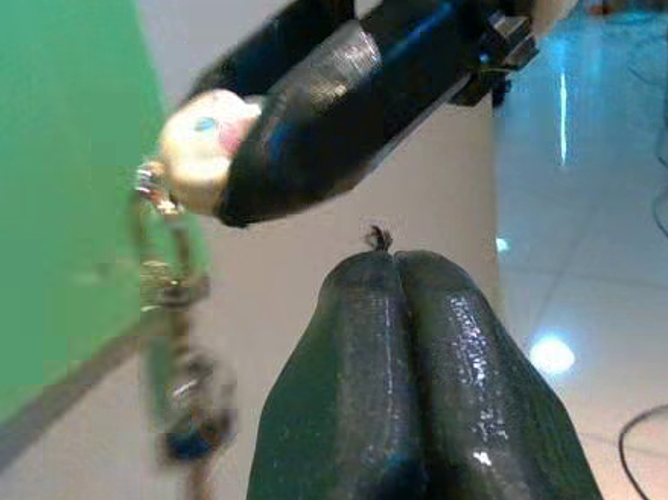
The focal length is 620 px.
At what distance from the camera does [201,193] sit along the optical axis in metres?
0.14

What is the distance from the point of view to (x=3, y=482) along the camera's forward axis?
1.216 feet

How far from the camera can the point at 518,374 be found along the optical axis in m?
0.07

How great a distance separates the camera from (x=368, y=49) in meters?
0.13

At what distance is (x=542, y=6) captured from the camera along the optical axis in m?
0.15

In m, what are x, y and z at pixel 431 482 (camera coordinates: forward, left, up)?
(0.060, -0.009, -0.022)

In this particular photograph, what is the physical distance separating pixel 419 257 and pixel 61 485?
39.3 centimetres

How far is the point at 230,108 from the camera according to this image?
5.58 inches

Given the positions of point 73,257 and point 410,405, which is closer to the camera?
point 410,405

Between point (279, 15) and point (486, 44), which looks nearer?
point (486, 44)

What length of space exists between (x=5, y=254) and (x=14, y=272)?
0.01m

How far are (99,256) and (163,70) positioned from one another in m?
0.14

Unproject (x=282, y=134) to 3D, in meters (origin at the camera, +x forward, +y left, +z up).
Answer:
(0.125, 0.010, 0.023)

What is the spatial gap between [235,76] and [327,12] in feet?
0.11

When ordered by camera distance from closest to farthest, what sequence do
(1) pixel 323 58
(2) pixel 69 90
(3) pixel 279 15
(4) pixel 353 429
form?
(4) pixel 353 429 < (1) pixel 323 58 < (3) pixel 279 15 < (2) pixel 69 90

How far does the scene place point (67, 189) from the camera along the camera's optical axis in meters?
0.37

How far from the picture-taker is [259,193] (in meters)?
0.13

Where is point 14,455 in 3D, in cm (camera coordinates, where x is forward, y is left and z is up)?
(37.4, 18.8, -12.1)

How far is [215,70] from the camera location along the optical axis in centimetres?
17.0

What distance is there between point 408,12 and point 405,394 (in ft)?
0.33

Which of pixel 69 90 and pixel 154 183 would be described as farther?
pixel 69 90

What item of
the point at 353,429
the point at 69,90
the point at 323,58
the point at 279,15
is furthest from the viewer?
the point at 69,90
